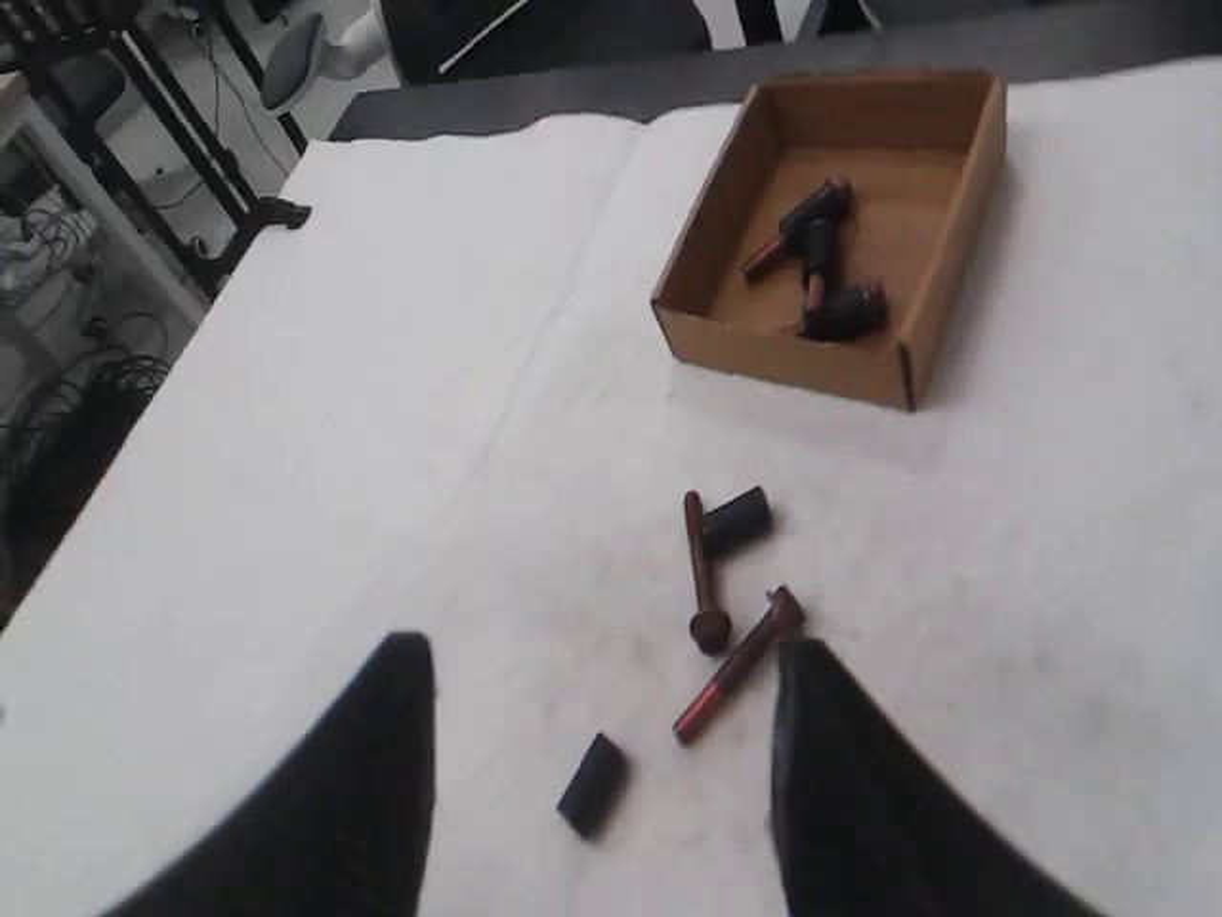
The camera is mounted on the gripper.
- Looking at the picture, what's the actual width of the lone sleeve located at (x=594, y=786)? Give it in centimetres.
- around 1.9 cm
